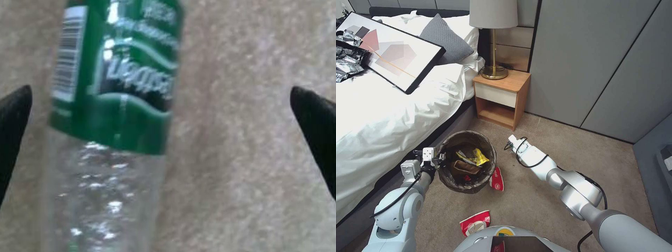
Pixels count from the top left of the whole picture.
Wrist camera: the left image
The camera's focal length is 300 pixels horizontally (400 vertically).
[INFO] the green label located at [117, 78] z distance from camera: 4.6 in.
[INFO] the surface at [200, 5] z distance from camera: 7.6 in.
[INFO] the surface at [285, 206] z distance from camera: 9.5 in.
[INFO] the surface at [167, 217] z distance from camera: 7.4 in.
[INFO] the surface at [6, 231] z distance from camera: 5.7 in.
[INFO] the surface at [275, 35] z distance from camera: 9.1 in.
